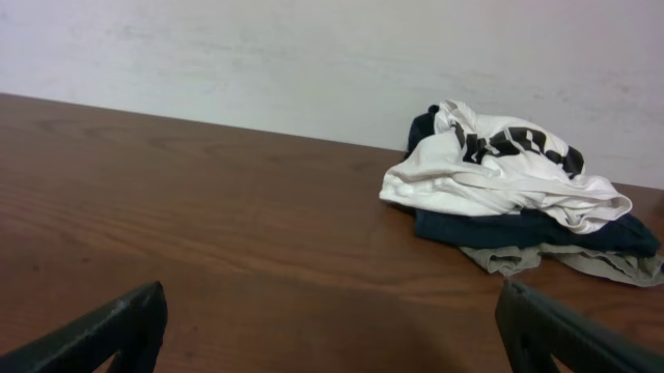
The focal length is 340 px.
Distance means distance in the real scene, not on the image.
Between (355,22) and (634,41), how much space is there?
415mm

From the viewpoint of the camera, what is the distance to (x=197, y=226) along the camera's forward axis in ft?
1.243

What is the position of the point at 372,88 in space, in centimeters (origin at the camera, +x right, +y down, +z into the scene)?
(7.5, -16.4, 57.2)

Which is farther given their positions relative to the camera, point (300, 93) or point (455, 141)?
point (300, 93)

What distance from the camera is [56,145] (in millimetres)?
503

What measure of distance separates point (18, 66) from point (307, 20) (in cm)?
55.9

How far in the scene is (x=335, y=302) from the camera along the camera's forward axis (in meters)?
0.309

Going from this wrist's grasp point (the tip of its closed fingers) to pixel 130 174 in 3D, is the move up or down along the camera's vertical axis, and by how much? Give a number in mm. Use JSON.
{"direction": "up", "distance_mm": 49}

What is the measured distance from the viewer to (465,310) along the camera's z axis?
12.46 inches

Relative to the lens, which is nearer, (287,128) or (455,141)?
(455,141)

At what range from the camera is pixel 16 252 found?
1.040 ft

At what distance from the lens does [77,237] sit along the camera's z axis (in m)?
0.342

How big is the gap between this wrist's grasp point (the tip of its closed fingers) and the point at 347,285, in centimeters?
24.2

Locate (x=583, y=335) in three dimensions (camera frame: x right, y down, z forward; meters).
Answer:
(0.049, 0.029, 0.064)

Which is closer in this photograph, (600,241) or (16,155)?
(600,241)

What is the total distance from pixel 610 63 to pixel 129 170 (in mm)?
731

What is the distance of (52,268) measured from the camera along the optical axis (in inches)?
12.01

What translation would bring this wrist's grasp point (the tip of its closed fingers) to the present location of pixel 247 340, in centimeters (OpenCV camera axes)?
(-6.5, 8.9, 17.2)

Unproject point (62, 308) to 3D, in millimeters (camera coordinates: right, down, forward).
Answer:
(-217, 101, 272)

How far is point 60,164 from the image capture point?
459 mm

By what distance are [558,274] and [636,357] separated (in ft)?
1.266

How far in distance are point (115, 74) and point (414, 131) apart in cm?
54.4

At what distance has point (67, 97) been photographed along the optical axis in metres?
0.647

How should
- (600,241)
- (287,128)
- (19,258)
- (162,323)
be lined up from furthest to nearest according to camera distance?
(287,128) → (600,241) → (19,258) → (162,323)

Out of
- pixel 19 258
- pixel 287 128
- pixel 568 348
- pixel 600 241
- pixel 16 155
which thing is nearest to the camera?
pixel 568 348

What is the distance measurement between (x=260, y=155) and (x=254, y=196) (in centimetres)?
12.1

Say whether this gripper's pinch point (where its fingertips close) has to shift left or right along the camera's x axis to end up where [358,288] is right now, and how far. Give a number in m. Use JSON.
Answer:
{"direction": "right", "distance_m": 0.029}
